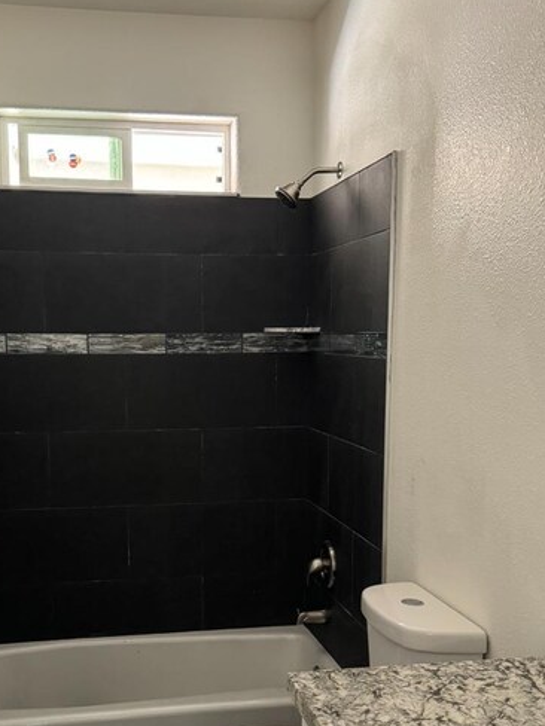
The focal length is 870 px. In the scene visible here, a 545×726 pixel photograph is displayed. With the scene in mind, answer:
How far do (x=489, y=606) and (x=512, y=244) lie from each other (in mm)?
814

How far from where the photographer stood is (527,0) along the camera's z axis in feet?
6.27

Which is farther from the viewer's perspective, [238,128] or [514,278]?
[238,128]

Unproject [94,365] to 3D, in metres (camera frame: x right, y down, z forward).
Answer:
(-0.68, 0.01, 3.29)

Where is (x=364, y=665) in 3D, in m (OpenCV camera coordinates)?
(0.30, 1.01, 2.84)

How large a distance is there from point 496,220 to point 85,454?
73.8 inches

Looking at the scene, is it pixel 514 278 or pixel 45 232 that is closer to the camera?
pixel 514 278

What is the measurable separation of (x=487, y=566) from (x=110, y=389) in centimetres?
174

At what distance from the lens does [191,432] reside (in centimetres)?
338

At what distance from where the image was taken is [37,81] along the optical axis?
321 cm

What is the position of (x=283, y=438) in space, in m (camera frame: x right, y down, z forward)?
(0.04, 0.30, 3.47)

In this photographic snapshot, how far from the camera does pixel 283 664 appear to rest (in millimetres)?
3356

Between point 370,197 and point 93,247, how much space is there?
109 centimetres

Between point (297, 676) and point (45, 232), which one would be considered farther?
point (45, 232)

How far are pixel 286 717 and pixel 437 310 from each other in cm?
145

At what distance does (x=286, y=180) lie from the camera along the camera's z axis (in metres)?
3.47

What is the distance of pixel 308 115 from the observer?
3.48m

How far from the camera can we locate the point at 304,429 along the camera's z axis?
137 inches

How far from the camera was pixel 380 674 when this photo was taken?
157cm

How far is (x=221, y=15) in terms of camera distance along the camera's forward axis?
11.0ft

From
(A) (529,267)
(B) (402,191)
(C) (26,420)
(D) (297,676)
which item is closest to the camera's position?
(D) (297,676)

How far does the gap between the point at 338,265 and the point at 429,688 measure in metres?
1.83

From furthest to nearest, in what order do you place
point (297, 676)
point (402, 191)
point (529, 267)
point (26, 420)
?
point (26, 420)
point (402, 191)
point (529, 267)
point (297, 676)
